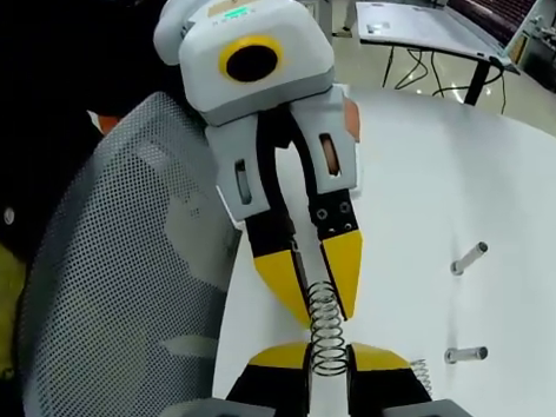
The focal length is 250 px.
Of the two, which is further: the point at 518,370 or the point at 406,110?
the point at 406,110

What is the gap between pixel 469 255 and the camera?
0.183 meters

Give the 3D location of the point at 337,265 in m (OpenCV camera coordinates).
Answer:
(0.030, 0.029, 0.123)

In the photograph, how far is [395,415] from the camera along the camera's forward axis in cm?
4.3

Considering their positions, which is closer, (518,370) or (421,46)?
(518,370)

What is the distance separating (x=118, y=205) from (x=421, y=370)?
0.312 meters

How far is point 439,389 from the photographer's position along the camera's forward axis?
0.150m

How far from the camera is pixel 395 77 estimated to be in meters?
1.863

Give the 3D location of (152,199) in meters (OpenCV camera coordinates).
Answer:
(-0.121, -0.011, 0.218)

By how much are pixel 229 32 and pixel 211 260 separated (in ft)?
0.790

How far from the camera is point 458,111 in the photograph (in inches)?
14.57

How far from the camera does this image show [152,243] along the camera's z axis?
0.707ft

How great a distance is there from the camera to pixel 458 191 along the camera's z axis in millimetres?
270

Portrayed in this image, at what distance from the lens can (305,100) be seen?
0.127m

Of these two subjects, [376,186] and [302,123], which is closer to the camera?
[302,123]

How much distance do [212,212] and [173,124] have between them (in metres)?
0.108

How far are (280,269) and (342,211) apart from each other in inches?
1.72

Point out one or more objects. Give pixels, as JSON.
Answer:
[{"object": "spring", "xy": [326, 319]}]
